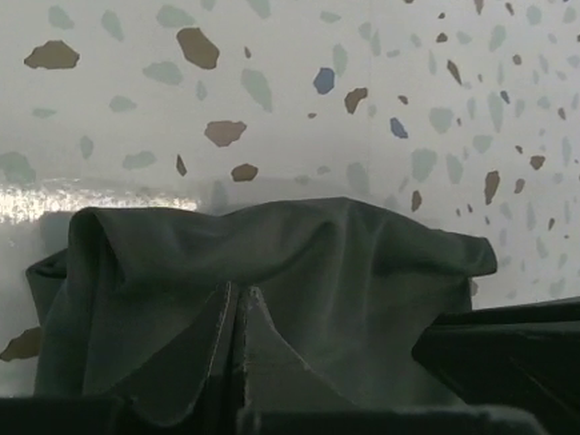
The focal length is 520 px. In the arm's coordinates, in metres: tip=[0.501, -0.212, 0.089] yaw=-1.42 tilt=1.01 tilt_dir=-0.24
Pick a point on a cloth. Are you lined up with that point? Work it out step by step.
Cloth: pixel (355, 278)
Where the gripper would land if it went straight down: (185, 286)
Error right in the image ≈ 0.089 m
Error up in the image ≈ -0.001 m
Image right, in the arm's axes = (cos(yaw), sin(yaw)) = (cos(-1.42), sin(-1.42)) = (0.150, -0.989)
Image up, in the arm's axes = (-sin(yaw), cos(yaw)) = (0.989, 0.150)
Move = error right × image right + error up × image up = 0.089 × (0.150, -0.989) + (-0.001) × (0.989, 0.150) = (0.012, -0.088) m
Goal = tip + move = (0.501, -0.212) + (0.012, -0.088) = (0.513, -0.300) m
Length of the move = √(0.012² + (-0.088)²) = 0.089 m
Lined up (within 0.02 m)? 0.089 ≥ 0.02, so no
